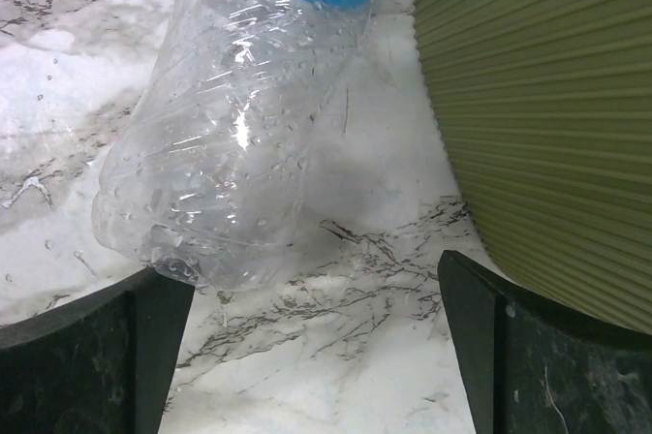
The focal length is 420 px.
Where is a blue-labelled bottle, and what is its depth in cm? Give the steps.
Position in the image: (255, 8)
Edges: (151, 81), (309, 136)
Size in the image = sqrt((309 - 151)**2 + (136 - 81)**2) = 167 px
True size ~ 6.2 cm
Distance = focal length * true size / size in the image = 420 * 6.2 / 167 = 15.6 cm
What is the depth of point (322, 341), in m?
0.20
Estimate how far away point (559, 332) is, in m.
0.07
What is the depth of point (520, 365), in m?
0.09
